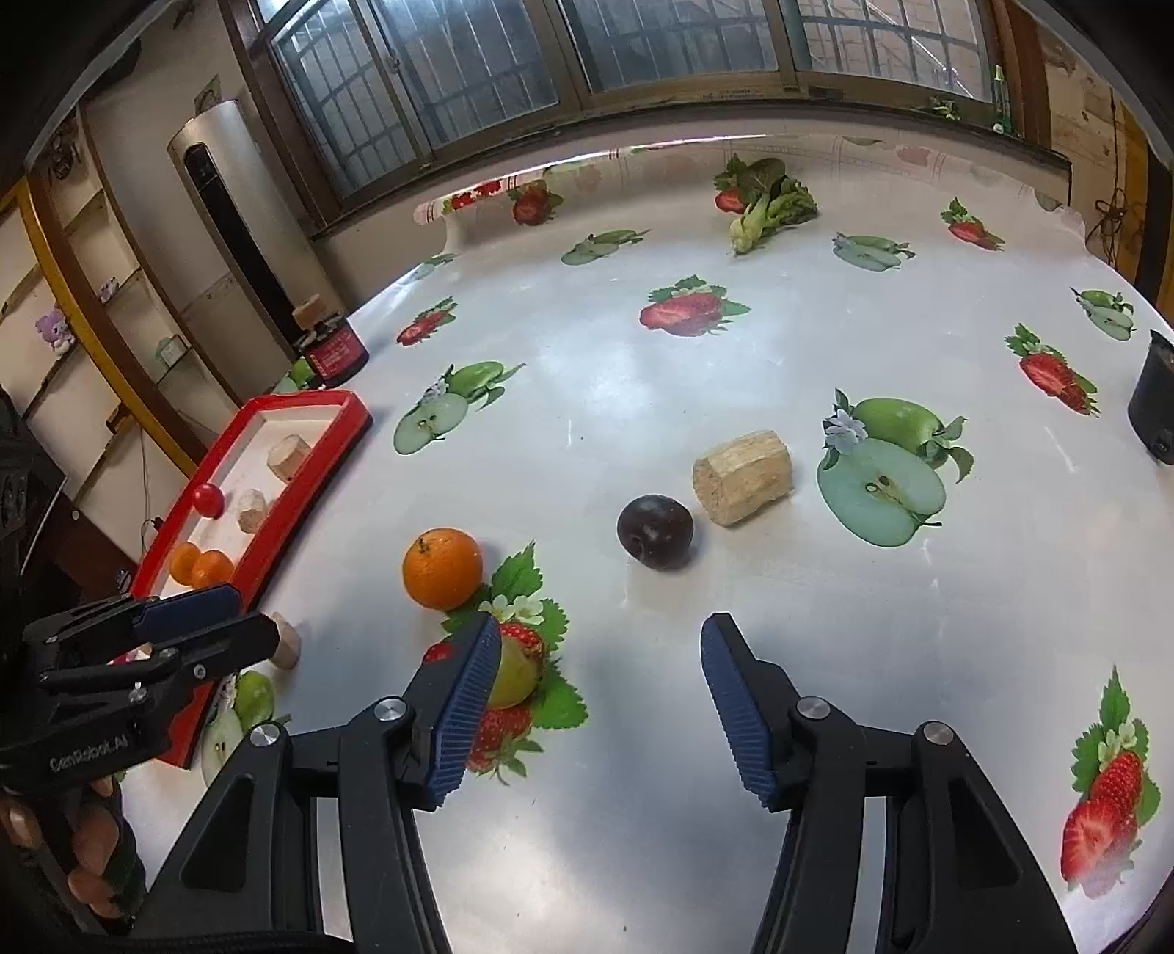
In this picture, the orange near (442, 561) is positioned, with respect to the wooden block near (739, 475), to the left.
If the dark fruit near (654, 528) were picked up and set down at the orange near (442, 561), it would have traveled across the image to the left.
